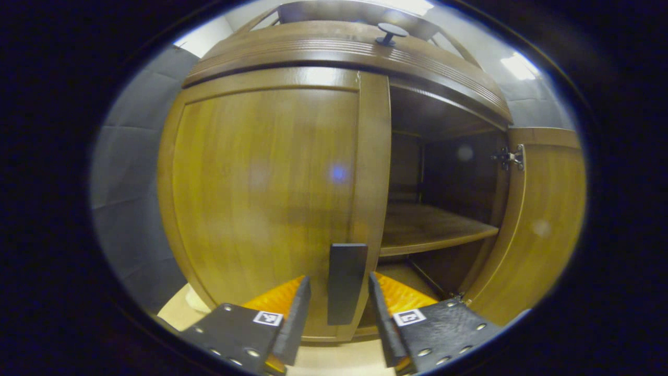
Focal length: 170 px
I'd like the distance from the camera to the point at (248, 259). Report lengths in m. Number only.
0.150
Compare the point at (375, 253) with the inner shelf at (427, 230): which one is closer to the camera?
point at (375, 253)
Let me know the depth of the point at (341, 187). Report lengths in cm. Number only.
14.9
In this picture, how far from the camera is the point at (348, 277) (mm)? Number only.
130
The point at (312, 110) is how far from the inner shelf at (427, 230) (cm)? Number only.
25.0
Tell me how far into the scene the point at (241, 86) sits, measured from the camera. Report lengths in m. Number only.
0.126
